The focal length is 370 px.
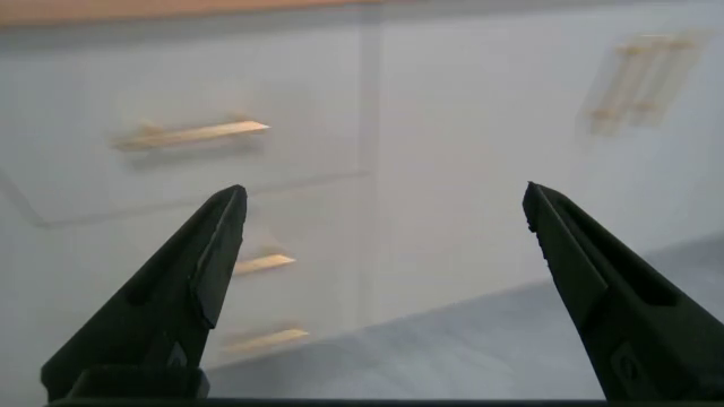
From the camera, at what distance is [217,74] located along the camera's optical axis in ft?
1.177

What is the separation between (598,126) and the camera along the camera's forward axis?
571 mm

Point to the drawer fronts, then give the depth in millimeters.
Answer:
(194, 158), 411 millimeters

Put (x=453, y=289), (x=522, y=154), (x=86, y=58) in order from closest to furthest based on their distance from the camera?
1. (x=86, y=58)
2. (x=522, y=154)
3. (x=453, y=289)

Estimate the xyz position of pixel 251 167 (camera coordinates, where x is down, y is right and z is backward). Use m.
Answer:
(-0.043, -0.130, -0.442)

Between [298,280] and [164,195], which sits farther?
[298,280]

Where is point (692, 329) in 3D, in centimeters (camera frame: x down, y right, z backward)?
(2.4, 6.3, -6.9)

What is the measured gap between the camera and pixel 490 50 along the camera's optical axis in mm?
426

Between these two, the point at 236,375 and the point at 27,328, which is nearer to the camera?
the point at 27,328

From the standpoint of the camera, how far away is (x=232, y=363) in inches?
27.84

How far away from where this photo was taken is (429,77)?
0.431m

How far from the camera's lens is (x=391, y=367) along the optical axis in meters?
0.884

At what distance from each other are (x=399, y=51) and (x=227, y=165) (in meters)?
0.233

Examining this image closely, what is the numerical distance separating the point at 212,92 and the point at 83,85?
108 millimetres

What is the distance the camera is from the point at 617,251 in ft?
0.295

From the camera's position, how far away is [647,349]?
72 millimetres

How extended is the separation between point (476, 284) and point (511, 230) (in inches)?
6.47

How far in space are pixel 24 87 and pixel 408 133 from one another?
38.7 centimetres
